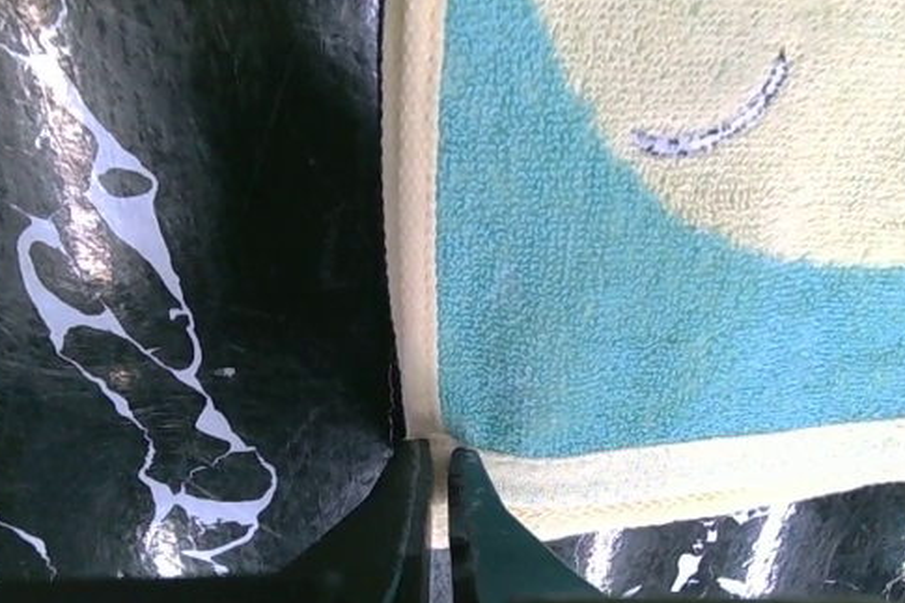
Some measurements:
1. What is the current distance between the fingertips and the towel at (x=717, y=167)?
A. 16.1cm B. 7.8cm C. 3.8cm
B
